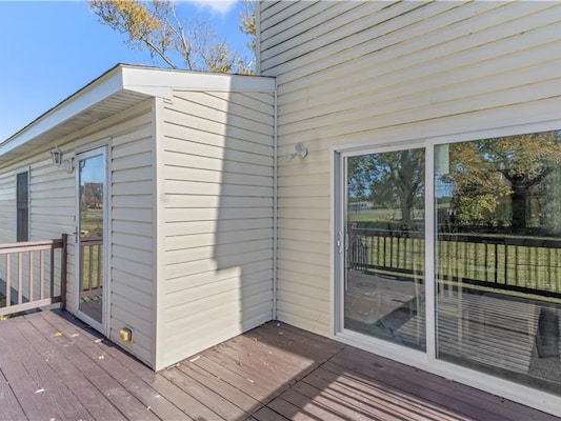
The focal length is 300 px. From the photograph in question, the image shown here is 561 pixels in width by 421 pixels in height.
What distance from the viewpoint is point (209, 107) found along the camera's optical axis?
3.00m

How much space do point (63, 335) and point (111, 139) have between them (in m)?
2.26

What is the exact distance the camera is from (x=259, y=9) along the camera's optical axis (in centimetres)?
411

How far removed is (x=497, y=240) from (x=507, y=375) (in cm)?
104

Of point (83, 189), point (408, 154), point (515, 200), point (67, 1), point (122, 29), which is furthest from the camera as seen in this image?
point (122, 29)

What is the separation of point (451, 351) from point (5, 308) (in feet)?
16.5

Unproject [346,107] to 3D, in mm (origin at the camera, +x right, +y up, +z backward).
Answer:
(678, 1066, -3182)

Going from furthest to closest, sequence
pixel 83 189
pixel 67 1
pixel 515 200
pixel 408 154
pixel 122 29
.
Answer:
pixel 122 29
pixel 67 1
pixel 83 189
pixel 408 154
pixel 515 200

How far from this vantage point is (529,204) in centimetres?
238

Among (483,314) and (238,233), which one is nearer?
(483,314)

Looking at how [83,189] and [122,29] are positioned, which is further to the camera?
[122,29]

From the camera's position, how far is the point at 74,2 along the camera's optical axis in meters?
6.87

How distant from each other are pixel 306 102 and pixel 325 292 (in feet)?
7.04

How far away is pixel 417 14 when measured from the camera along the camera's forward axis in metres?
2.81

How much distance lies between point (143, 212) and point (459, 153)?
9.17 feet

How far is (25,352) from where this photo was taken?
9.24ft

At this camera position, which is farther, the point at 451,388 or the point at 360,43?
the point at 360,43

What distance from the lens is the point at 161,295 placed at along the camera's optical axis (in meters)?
2.58

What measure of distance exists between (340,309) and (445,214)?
143 cm

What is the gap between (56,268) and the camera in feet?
14.2

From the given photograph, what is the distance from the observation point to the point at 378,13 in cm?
303

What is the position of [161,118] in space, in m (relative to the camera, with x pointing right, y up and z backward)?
(-1.05, 0.81, -2.57)

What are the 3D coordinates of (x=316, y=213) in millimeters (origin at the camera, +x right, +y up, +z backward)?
(389, -28, -3401)
